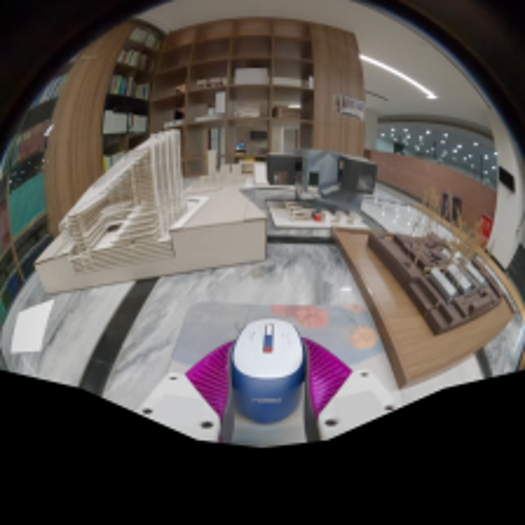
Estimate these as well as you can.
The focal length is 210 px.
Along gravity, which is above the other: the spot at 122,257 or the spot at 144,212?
the spot at 144,212
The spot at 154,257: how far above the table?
about 39 mm
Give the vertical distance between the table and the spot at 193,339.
about 0 mm
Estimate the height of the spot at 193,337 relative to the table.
about 0 mm
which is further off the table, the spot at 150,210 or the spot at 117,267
the spot at 150,210
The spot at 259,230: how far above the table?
about 64 mm
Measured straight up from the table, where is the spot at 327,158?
about 190 mm
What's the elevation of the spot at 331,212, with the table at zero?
about 31 mm
